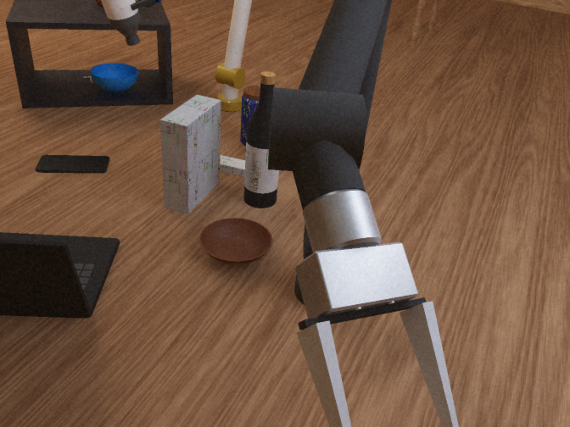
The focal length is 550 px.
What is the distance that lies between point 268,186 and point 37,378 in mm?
595

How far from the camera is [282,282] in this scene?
3.435 ft

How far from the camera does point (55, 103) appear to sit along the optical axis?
5.246ft

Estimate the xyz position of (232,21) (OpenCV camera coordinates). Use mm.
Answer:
(-149, -550, 1589)

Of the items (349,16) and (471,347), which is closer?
(349,16)

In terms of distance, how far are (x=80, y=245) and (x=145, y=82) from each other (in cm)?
84.9

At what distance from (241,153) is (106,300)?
0.612 metres

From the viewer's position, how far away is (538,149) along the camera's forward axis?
5.417ft

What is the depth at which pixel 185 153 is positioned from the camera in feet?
3.713

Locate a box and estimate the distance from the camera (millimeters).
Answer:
(191, 152), 1146 millimeters

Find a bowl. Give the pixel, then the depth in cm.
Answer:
[236, 241], 113.8 cm

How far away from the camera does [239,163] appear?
4.507ft

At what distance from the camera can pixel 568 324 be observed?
100.8 cm

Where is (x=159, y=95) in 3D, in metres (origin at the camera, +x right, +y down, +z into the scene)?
(-0.382, -0.360, 1.701)

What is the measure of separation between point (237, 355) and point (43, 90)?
1.153 metres

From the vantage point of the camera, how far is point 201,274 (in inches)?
41.36

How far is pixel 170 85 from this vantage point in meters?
1.659

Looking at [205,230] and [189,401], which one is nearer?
[189,401]

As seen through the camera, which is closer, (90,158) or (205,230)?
(205,230)

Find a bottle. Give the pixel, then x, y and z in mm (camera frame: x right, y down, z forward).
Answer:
(258, 150), at (-56, -134, 1175)
